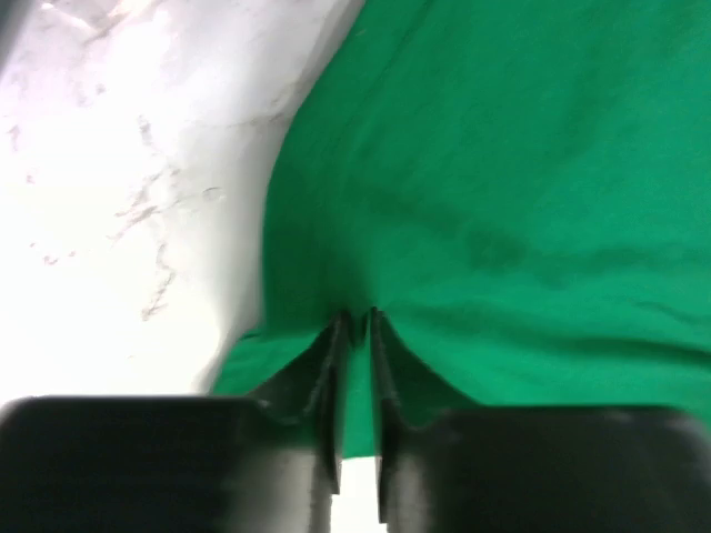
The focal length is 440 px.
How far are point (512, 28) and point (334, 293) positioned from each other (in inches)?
3.90

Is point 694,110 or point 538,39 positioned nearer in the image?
point 538,39

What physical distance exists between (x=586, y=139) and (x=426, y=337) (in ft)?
0.301

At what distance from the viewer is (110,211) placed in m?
0.123

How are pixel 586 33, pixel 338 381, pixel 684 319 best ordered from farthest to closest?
pixel 684 319
pixel 586 33
pixel 338 381

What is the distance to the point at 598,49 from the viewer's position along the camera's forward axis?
0.435ft

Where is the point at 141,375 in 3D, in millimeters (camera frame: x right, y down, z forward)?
(-78, 38, 152)

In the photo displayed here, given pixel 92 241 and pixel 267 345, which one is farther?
pixel 267 345

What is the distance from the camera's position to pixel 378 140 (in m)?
0.132

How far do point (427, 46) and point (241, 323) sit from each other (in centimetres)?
10.6

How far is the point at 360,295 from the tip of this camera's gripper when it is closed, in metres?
0.012

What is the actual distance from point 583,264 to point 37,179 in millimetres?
185

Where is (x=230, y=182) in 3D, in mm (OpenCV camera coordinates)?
(-39, -25, 128)

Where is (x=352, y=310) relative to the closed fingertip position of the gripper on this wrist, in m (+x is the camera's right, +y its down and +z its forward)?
(-0.002, -0.003, 0.011)

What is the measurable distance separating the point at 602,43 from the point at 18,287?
0.190 m

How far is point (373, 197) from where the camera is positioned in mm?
141

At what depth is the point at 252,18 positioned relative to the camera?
110 millimetres

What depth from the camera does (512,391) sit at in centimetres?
20.3

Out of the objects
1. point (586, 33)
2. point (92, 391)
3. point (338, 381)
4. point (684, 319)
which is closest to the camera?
point (338, 381)

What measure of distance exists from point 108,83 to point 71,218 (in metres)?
0.039

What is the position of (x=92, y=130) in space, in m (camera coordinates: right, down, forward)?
(-0.070, -0.036, 0.113)

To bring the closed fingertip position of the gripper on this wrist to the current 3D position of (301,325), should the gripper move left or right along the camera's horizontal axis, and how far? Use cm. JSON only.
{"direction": "left", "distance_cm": 2.0}

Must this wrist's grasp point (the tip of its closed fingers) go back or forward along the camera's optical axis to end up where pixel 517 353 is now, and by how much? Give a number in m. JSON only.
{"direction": "forward", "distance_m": 0.039}

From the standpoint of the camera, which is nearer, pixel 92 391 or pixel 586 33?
pixel 586 33

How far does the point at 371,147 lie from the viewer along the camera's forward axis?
13.3 cm

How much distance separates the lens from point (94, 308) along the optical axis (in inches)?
5.35

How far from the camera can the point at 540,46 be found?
128 millimetres
